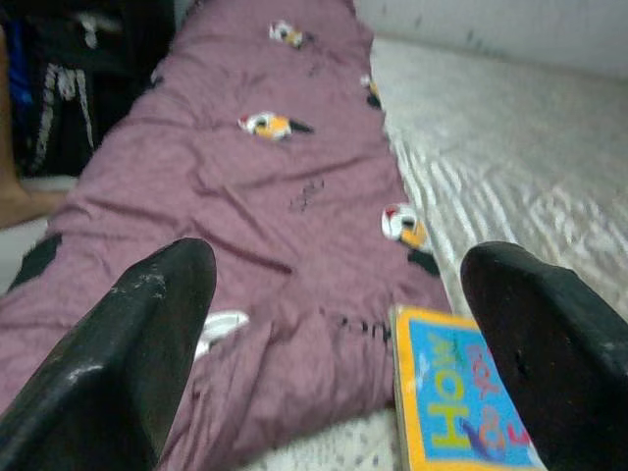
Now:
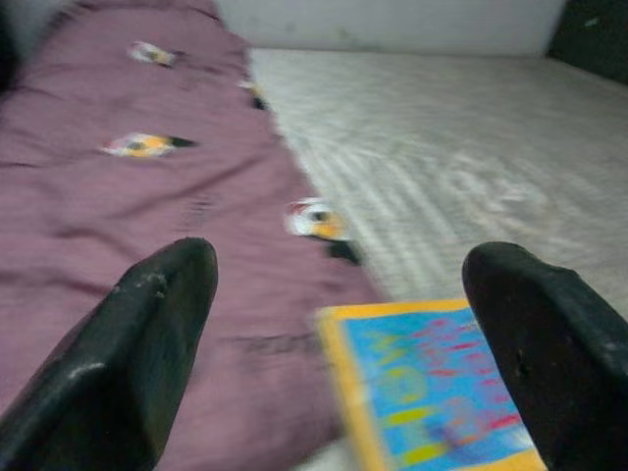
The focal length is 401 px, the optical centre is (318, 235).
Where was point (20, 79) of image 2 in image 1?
[177, 42]
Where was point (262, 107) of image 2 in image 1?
[376, 104]
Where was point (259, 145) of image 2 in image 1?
[367, 144]
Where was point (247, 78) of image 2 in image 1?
[367, 71]
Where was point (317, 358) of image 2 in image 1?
[383, 345]
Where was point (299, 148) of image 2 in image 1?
[402, 153]
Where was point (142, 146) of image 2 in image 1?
[268, 126]
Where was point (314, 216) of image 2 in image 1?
[402, 222]
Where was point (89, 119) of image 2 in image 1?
[228, 90]
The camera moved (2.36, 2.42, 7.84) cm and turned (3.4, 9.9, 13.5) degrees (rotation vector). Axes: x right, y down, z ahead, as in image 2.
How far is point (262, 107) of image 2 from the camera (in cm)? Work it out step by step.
Same point in image 1: (376, 104)
Lens distortion: small
With the camera's turn undone = (376, 104) rotated by (-3.4, -9.9, -13.5) degrees = (278, 129)
Shift in y = 129 - 107 = 22 px
Pixels from centre = 129 - 235 = -106 px
Depth = (focal length * move down - pixels from centre * move ahead) / shift = (401 * 2.42 - (-106) * 7.84) / 22 = (970.42 - (-831.04)) / 22 = 1801.46 / 22 = 81.9 cm
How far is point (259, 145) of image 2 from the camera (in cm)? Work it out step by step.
Same point in image 1: (367, 144)
Lens distortion: small
With the camera's turn undone = (367, 144) rotated by (-3.4, -9.9, -13.5) degrees = (278, 168)
Shift in y = 168 - 145 = 23 px
Pixels from centre = 168 - 235 = -67 px
Depth = (focal length * move down - pixels from centre * move ahead) / shift = (401 * 2.42 - (-67) * 7.84) / 23 = (970.42 - (-525.28)) / 23 = 1495.7 / 23 = 65.0 cm
